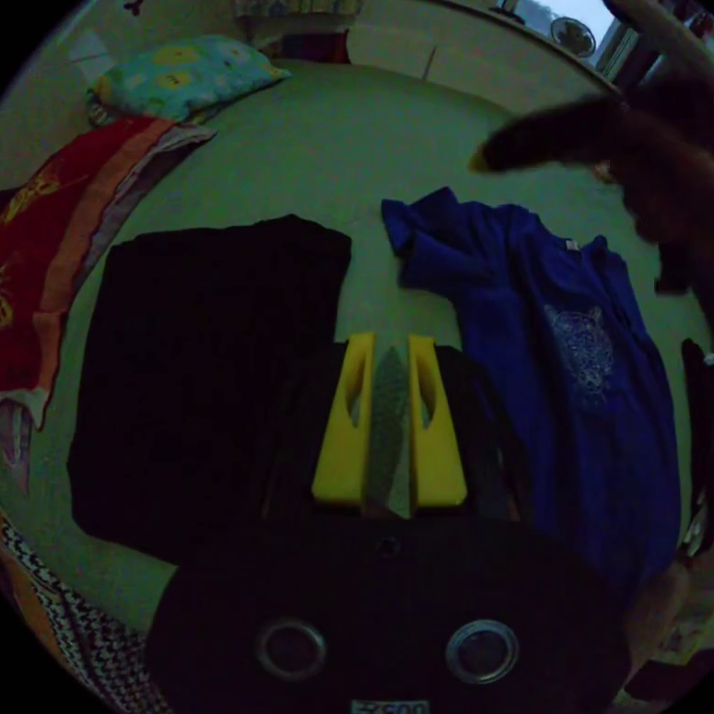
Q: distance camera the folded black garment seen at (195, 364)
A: 12 in.
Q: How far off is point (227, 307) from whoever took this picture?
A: 13 in.
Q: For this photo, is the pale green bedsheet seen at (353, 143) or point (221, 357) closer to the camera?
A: Point (221, 357).
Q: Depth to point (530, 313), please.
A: 14 in.
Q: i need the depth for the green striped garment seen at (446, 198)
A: Not in view.
